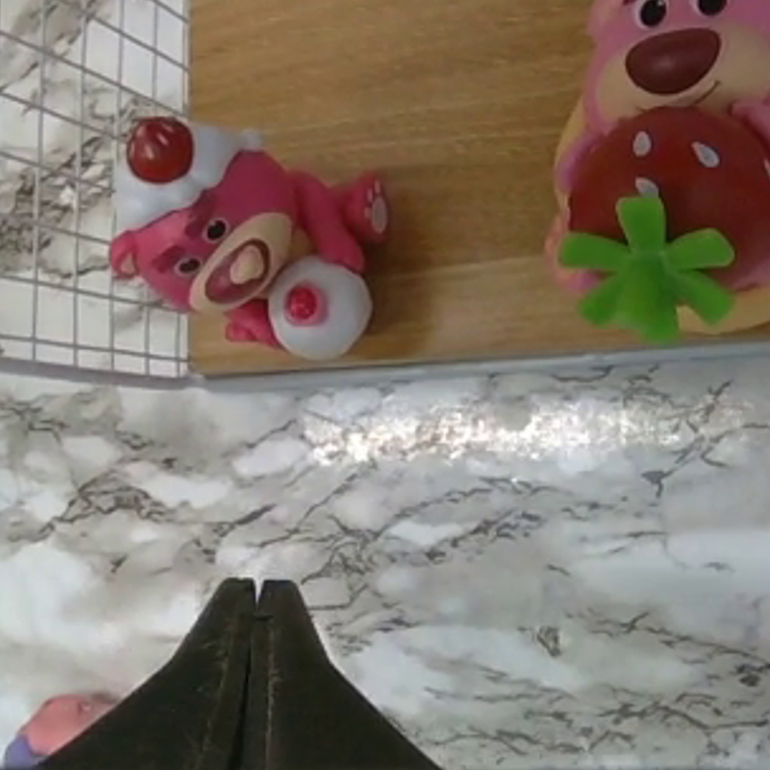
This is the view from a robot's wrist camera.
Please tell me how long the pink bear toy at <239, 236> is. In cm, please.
roughly 5.3 centimeters
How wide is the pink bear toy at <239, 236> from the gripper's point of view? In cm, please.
roughly 3.3 centimeters
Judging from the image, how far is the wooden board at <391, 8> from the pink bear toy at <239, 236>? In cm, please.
roughly 7.6 centimeters
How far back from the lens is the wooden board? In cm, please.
roughly 22.7 centimeters
